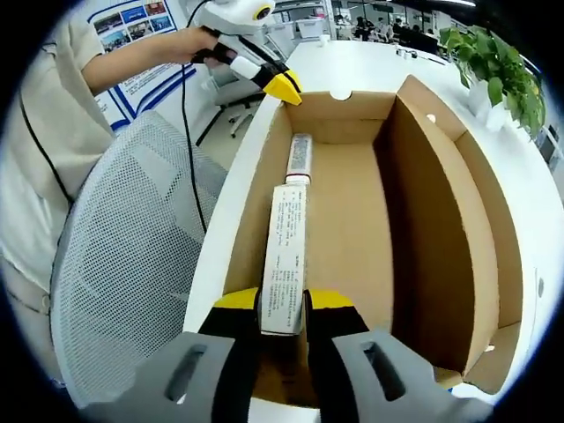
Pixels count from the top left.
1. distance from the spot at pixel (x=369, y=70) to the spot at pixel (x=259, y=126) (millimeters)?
466
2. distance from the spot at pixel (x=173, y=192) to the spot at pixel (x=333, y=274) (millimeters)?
227
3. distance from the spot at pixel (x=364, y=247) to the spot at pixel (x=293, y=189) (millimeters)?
96
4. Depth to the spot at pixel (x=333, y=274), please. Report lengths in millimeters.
169
